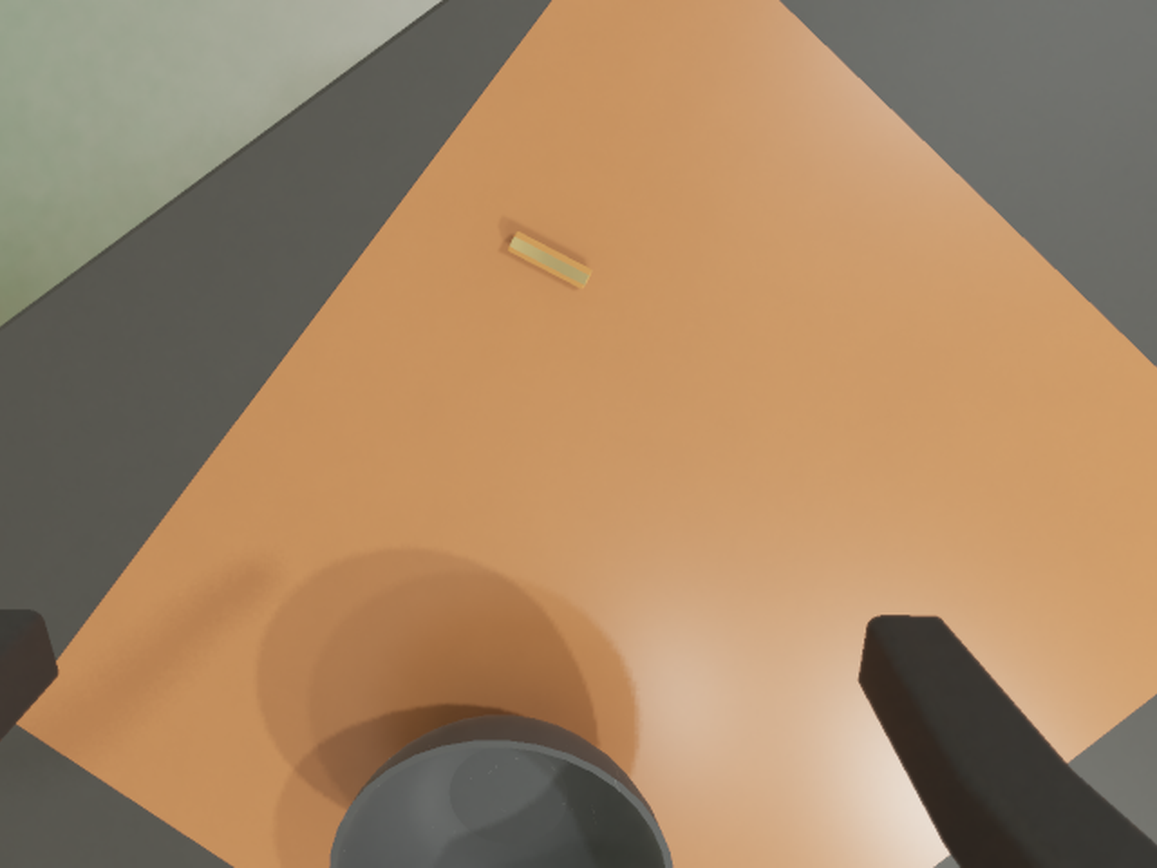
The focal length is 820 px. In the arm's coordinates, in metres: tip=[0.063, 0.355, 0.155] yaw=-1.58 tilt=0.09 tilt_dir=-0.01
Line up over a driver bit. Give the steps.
Driver bit: pixel (548, 259)
Spot straight below the gripper: (520, 347)
Gap right in the picture ≈ 0.011 m
Gap up in the picture ≈ 0.034 m
Picture right, in the arm's axes = (cos(yaw), sin(yaw)) = (cos(-1.58), sin(-1.58)) = (-0.009, -1.000)
Picture up, in the arm's axes = (-sin(yaw), cos(yaw)) = (1.000, -0.009)
Move = gap right × picture right + gap up × picture up = 0.011 × (-0.009, -1.000) + 0.034 × (1.000, -0.009) = (0.034, -0.011) m
New position = tip + move = (0.063, 0.355) + (0.034, -0.011) = (0.097, 0.344) m
Distance to move = √(0.034² + (-0.011)²) = 0.036 m
Lined up before the move (within 0.02 m)? 0.036 ≥ 0.02, so no
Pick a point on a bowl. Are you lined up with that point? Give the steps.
Bowl: pixel (499, 803)
Spot straight below the gripper: (520, 347)
Gap right in the picture ≈ -0.014 m
Gap up in the picture ≈ -0.206 m
Picture right, in the arm's axes = (cos(yaw), sin(yaw)) = (cos(-1.58), sin(-1.58)) = (-0.009, -1.000)
Picture up, in the arm's axes = (-sin(yaw), cos(yaw)) = (1.000, -0.009)
Move = gap right × picture right + gap up × picture up = -0.014 × (-0.009, -1.000) + (-0.206) × (1.000, -0.009) = (-0.206, 0.016) m
New position = tip + move = (0.063, 0.355) + (-0.206, 0.016) = (-0.143, 0.371) m
Distance to move = √((-0.206)² + 0.016²) = 0.207 m
Lined up (within 0.02 m)? 0.207 ≥ 0.02, so no
